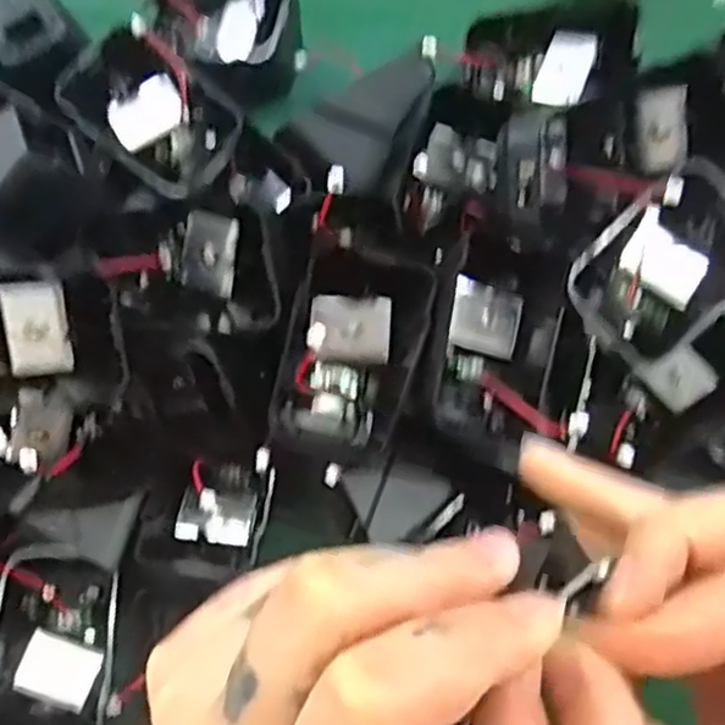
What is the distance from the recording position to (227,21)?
0.35 meters

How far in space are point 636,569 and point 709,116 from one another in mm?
176

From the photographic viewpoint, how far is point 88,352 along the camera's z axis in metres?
0.26

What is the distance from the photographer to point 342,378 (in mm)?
287

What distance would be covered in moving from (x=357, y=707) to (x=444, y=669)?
0.02 meters

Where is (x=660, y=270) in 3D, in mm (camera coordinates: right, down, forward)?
(106, -33, 291)

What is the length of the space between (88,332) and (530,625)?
0.566ft

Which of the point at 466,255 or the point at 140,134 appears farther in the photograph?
the point at 140,134

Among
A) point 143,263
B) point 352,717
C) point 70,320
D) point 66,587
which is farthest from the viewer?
point 66,587

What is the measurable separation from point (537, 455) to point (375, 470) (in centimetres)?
9.1

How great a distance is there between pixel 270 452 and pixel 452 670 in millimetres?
148

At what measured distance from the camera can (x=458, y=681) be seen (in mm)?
142

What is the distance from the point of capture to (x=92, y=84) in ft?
1.05

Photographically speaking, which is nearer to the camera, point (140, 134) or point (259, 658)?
point (259, 658)

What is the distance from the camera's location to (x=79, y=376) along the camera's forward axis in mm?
264

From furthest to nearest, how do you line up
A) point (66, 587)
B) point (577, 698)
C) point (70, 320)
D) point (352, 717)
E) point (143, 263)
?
1. point (66, 587)
2. point (143, 263)
3. point (70, 320)
4. point (577, 698)
5. point (352, 717)

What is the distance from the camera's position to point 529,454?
0.683 feet

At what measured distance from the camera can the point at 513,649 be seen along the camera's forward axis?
0.15 meters

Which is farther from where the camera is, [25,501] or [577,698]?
[25,501]

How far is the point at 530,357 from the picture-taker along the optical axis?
291 millimetres

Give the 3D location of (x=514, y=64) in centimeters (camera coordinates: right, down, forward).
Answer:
(6.4, -12.7, 34.4)

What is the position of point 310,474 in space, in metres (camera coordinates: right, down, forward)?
(-0.018, 0.039, 0.282)

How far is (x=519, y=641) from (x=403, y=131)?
0.22 metres
